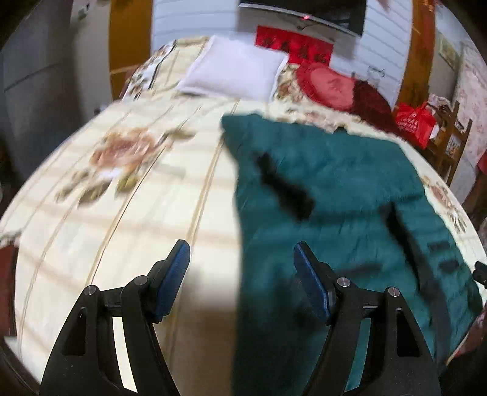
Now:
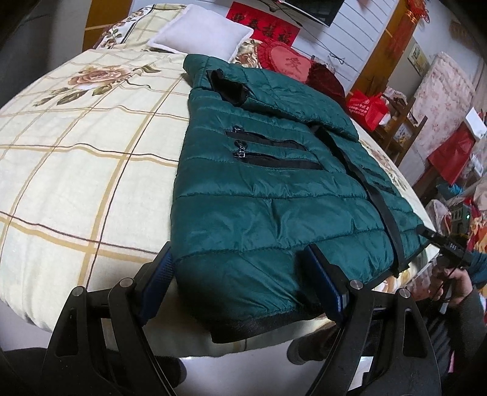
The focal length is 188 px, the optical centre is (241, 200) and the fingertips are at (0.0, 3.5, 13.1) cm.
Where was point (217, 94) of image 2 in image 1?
[273, 197]
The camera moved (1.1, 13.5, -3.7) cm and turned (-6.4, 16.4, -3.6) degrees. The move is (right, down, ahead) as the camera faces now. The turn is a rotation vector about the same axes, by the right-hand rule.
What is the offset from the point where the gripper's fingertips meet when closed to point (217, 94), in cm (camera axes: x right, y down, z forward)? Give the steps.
In image 1: (273, 197)
Lens distortion: too large to triangulate
Depth by eye ≈ 25.9 cm
Right of the camera ≈ -3.7 cm
Down from the camera ≈ -16.4 cm
From the fingertips = (right, down, depth) - fingertips = (-3.7, -16.4, 25.9) - (0.0, 3.5, 13.1) = (-3.7, -19.9, 12.8) cm
Between the fingers? no
